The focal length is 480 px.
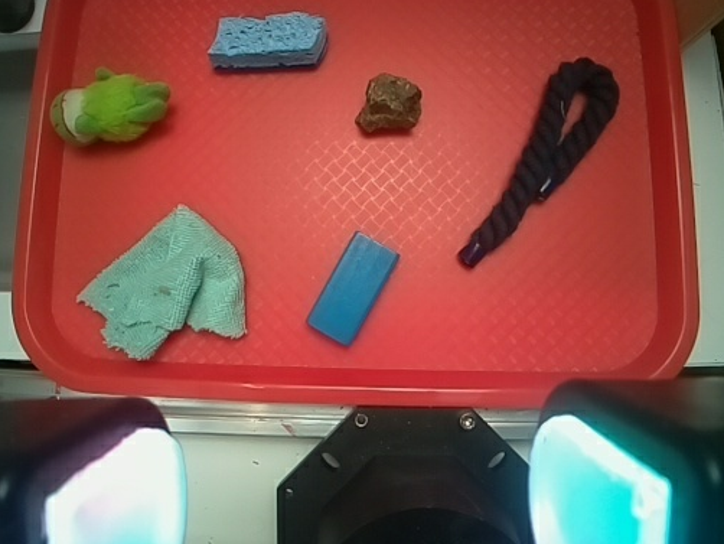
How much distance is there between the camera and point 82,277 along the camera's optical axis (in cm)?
29.1

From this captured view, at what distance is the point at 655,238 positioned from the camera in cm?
29.3

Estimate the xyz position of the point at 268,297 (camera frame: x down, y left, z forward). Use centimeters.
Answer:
(1.6, 5.7, 29.0)

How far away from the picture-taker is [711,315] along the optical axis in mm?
294

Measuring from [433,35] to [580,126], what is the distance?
10.9 cm

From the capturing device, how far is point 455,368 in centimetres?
28.8

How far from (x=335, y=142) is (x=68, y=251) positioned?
0.185 meters

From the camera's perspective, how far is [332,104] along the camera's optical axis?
0.297 meters

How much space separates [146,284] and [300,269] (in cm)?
9.2

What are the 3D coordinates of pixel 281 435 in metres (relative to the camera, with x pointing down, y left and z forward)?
(0.099, 0.048, 0.287)

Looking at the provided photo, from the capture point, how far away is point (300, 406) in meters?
0.288

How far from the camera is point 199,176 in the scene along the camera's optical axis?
0.966 ft

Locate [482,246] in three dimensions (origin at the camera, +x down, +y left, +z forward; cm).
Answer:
(-1.6, -7.2, 28.8)

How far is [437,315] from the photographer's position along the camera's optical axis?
28.9 cm

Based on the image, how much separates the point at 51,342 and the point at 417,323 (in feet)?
0.741

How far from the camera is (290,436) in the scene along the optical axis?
0.287m

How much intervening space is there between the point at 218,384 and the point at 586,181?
0.839ft
